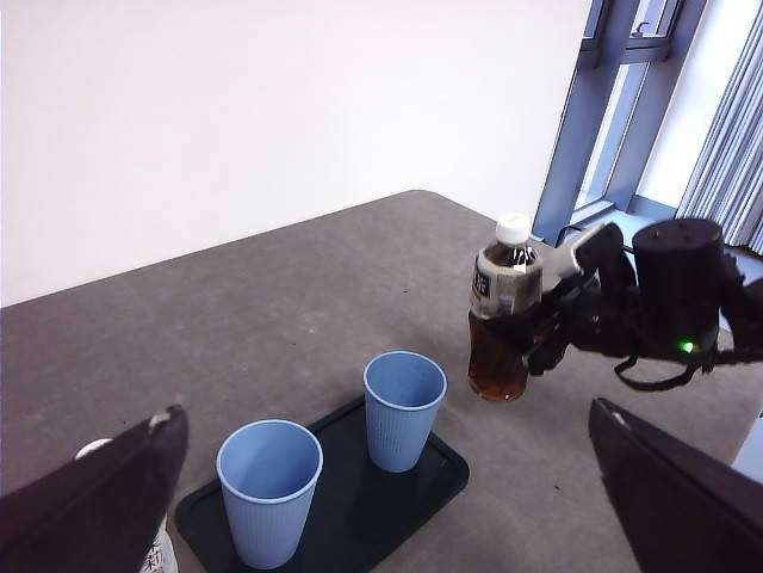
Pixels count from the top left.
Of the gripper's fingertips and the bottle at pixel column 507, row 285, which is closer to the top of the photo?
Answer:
the bottle at pixel column 507, row 285
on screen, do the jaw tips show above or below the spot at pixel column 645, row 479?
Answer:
above
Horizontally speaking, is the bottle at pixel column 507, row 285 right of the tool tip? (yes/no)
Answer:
yes
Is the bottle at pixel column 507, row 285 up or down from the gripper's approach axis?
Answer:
down
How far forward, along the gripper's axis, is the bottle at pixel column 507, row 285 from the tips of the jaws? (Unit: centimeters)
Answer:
39.2 cm
